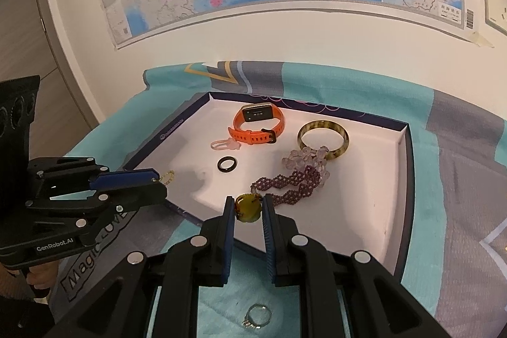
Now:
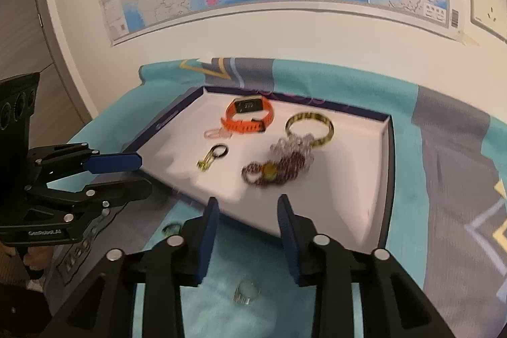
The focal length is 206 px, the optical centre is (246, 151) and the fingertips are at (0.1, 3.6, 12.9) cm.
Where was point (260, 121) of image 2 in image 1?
[270, 130]
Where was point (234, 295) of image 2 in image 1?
[244, 320]
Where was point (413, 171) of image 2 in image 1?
[430, 184]
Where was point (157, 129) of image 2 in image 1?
[161, 139]
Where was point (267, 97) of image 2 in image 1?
[277, 104]
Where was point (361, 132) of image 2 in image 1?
[376, 141]
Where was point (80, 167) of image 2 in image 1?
[86, 183]
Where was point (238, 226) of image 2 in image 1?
[248, 249]
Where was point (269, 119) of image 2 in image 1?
[280, 129]
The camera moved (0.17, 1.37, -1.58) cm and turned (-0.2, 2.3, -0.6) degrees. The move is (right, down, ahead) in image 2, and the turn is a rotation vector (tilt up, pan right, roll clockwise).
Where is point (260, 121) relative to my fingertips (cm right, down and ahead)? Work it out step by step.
In image 1: (270, 130)
Lens distortion: small
With the camera's turn undone = (270, 130) rotated by (0.2, -2.3, 0.6) degrees = (262, 130)
Parallax in y = 130 - 121 = 9 px, too small to triangulate
Depth by eye ≈ 25.2 cm
Right of the camera = (x - centre x) · depth / focal length = (260 - 246) · 25.2 / 206 = 1.7 cm
Down from the camera = (y - centre y) · depth / focal length = (121 - 151) · 25.2 / 206 = -3.7 cm
Offset = (right, down, depth) - fingertips = (1.7, -3.7, 25.2) - (0.1, 3.6, 12.9) = (1.6, -7.3, 12.3) cm
Between the fingers? no
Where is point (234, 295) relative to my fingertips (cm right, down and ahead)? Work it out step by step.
In image 1: (244, 320)
Lens distortion: too large to triangulate
Depth by eye ≈ 13.1 cm
Right of the camera ≈ -0.9 cm
Down from the camera ≈ 11.0 cm
Offset = (right, down, depth) - fingertips = (-0.9, 11.0, 13.1) - (0.1, 3.6, 12.9) = (-1.0, 7.4, 0.2) cm
Between the fingers? no
